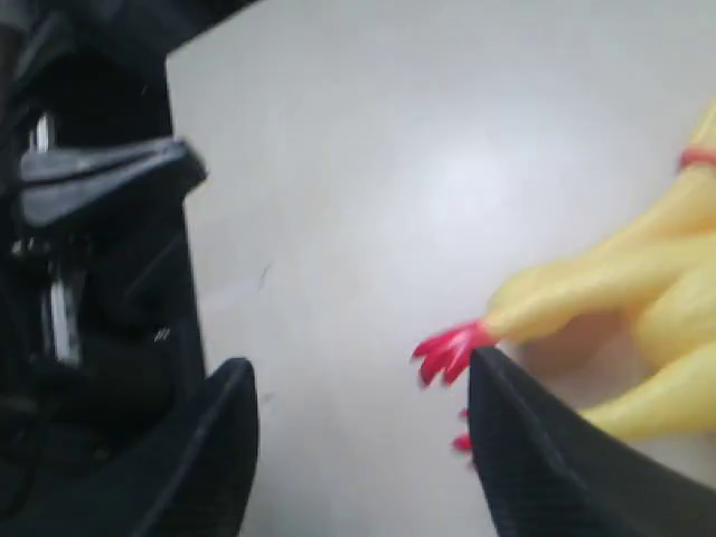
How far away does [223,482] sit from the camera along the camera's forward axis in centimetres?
9.5

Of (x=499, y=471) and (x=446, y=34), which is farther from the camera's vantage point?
(x=446, y=34)

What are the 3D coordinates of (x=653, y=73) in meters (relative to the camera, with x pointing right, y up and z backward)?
(0.198, 0.115, -0.370)

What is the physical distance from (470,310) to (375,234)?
3.83 inches

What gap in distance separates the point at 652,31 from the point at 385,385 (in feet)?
0.999

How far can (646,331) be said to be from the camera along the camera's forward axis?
0.243 meters

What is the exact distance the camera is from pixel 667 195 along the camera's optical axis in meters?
0.291

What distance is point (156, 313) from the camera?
1.583 feet

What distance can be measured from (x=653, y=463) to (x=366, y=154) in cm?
39.1

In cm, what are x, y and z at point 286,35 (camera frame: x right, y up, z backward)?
(-7.2, 21.8, -57.3)

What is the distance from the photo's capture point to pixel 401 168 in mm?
427

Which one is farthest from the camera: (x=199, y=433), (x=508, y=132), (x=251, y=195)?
(x=251, y=195)

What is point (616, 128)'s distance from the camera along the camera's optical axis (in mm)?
363

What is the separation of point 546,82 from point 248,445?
1.216ft

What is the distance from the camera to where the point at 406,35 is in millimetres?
494

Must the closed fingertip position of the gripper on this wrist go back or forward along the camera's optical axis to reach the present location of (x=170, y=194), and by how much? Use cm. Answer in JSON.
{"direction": "forward", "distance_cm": 13.3}

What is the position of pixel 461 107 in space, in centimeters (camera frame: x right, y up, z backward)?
(8.1, 10.7, -42.8)

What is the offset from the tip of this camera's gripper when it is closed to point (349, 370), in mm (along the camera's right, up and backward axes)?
(-6, -51, -252)

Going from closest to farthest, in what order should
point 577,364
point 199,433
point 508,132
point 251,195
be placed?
point 199,433 → point 577,364 → point 508,132 → point 251,195

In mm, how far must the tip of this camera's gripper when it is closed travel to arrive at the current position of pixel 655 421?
150

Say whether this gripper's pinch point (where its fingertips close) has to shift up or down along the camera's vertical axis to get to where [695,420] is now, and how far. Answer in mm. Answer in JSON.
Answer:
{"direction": "down", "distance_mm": 32}

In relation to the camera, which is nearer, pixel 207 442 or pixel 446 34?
pixel 207 442

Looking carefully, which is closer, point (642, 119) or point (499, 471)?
point (499, 471)

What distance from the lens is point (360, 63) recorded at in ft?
1.651

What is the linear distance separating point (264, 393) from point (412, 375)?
11.4cm

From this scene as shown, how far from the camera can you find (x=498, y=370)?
10.3cm

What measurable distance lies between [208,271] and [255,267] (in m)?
0.050
